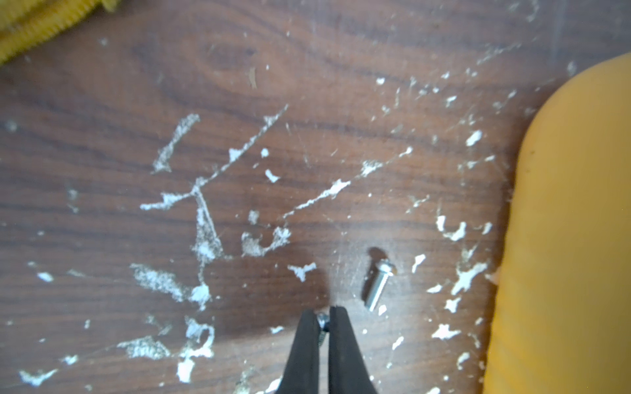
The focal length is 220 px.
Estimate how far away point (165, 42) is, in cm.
7.8
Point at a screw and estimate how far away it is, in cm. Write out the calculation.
Pixel: (386, 270)
Endpoints: (365, 303), (390, 262)
Size in pixels = sqrt((390 - 365)^2 + (303 - 262)^2) = 48 px
True size ≈ 2.3 cm
Depth = focal length * true size / size in pixels = 220 * 2.3 / 48 = 10.5 cm
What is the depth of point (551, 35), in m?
0.099
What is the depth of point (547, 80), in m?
0.102
